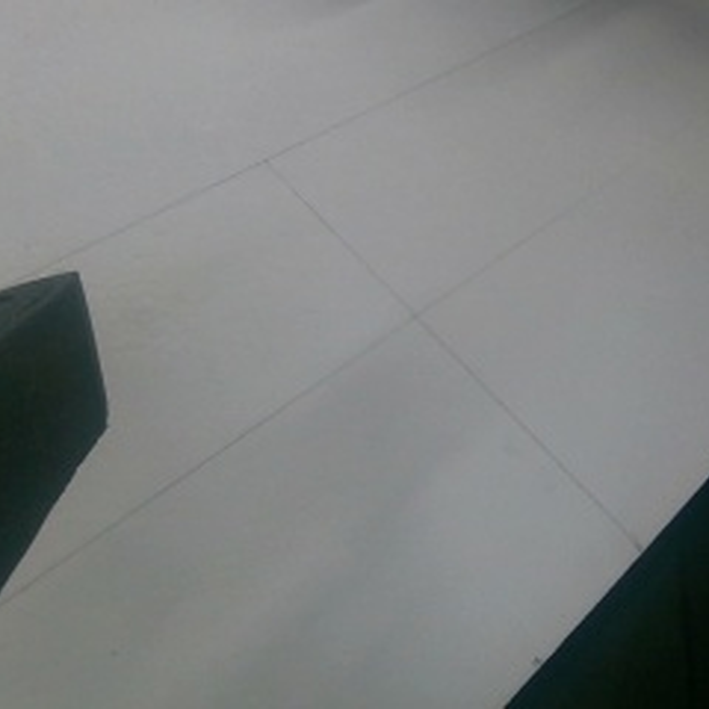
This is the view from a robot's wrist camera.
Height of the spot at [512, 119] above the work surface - 0.00 m.
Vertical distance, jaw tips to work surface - 0.10 m.
